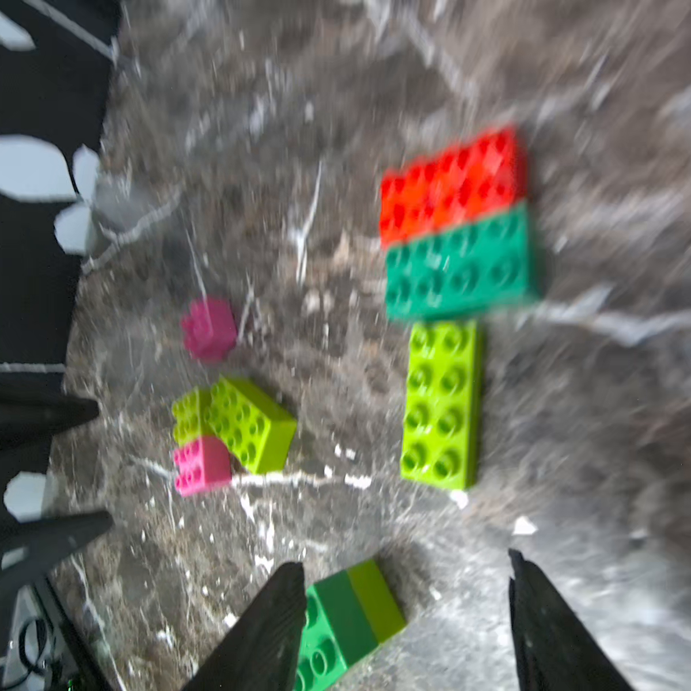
Do you need to move left to be aligned with the long lime green brick near (444, 363)?
=> No
Up-down offset from the TCP line to the long lime green brick near (444, 363), per the wrist camera, in cm? Roughly is fine. Spell it out.
=> Up by one centimetre
How far must I translate sideways so my jaws align with the small pink cube near (209, 322), in cm? Roughly is fine. Spell it out.
=> Left by fourteen centimetres
What's the remaining forward stroke to the long lime green brick near (444, 363), in cm? Roughly is fine. Spell it out.
=> Eight centimetres
Still short of the small pink cube near (209, 322) after the jaws advance 29 centimetres straight ahead?
=> No
